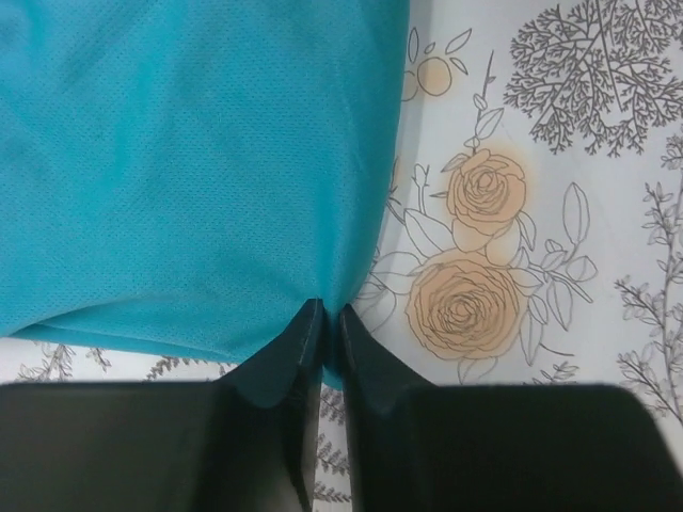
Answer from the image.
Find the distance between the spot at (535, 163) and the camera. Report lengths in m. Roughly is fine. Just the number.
0.14
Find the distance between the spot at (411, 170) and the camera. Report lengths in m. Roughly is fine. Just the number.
0.14
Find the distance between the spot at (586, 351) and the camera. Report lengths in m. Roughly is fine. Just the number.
0.14
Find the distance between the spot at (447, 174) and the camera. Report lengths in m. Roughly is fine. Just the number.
0.14
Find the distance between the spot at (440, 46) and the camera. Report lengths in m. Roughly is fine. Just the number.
0.14
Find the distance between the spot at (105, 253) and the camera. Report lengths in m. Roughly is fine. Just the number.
0.15
